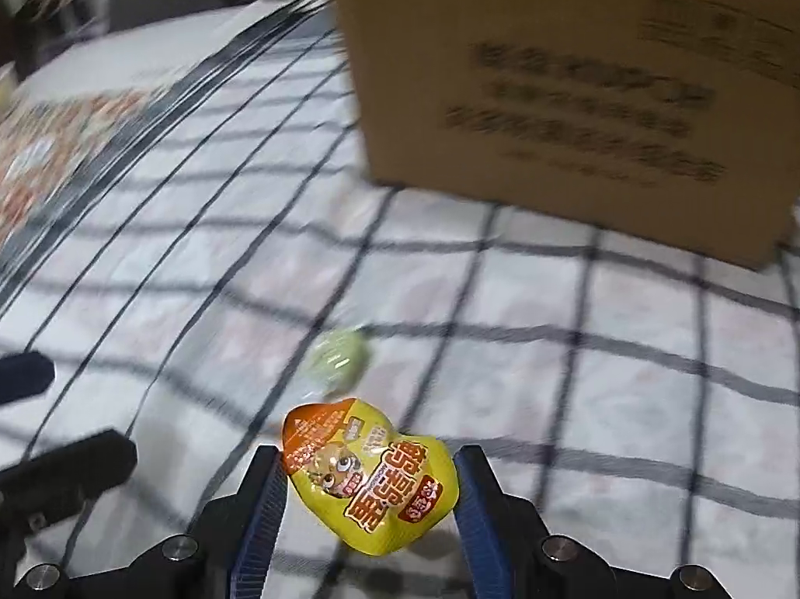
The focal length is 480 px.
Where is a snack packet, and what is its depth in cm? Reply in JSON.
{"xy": [370, 486], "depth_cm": 10.8}
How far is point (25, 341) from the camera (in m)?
0.246
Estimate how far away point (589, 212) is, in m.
0.220
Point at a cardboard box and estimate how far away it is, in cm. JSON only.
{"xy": [587, 74], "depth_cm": 16.0}
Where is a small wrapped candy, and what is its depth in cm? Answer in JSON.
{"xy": [339, 358], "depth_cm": 19.7}
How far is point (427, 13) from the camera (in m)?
0.167
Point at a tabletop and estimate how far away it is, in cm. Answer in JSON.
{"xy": [711, 416], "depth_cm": 15.7}
